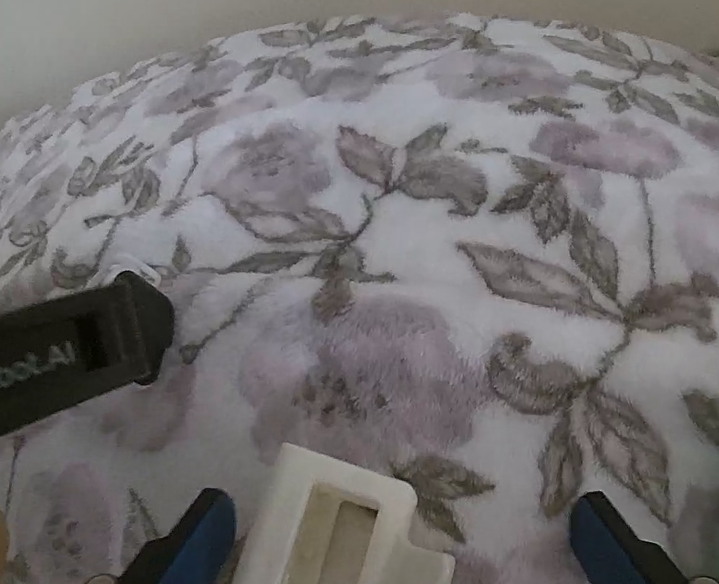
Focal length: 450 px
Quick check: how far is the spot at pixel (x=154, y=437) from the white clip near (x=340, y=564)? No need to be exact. Estimated: 9 cm.
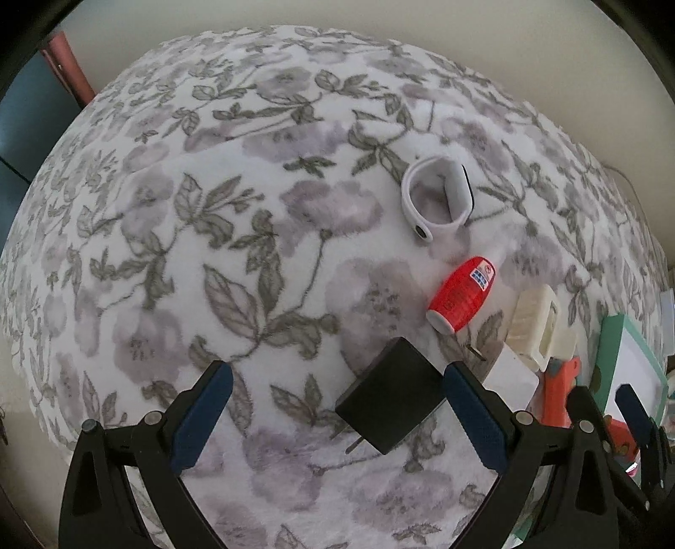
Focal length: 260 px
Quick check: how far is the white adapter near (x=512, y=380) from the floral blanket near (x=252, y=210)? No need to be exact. Estimated: 20 cm.
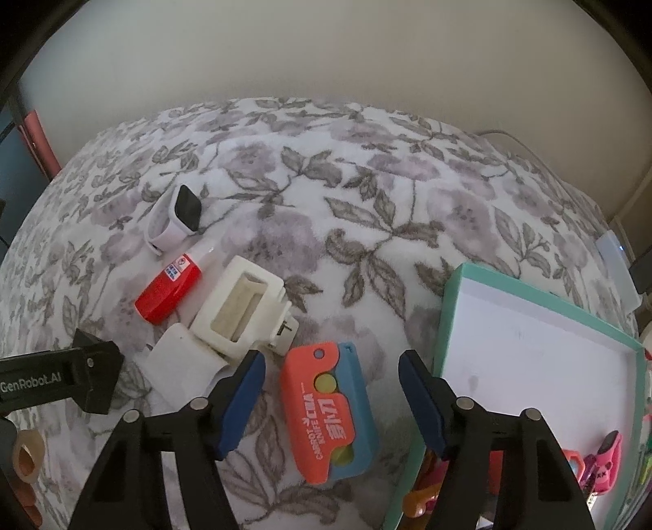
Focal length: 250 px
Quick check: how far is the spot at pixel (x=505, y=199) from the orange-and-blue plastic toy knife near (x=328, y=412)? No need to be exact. Estimated: 26 cm.
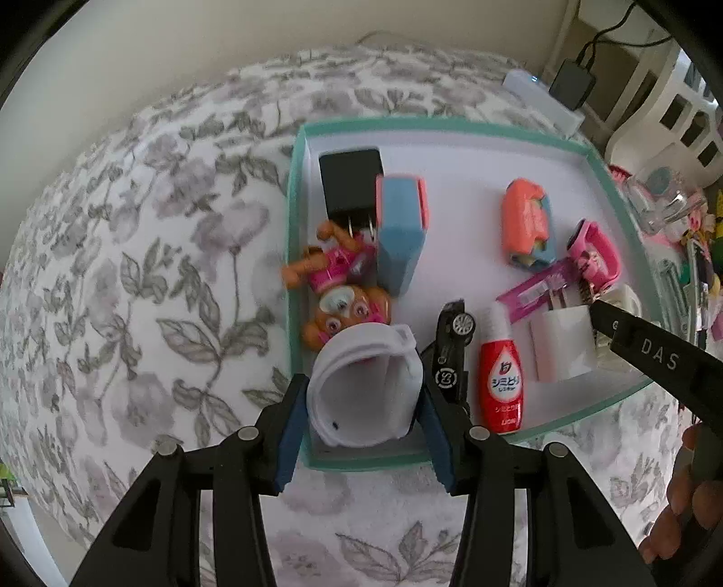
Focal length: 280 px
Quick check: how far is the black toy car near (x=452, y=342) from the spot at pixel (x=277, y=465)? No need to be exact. Estimated: 10 cm.
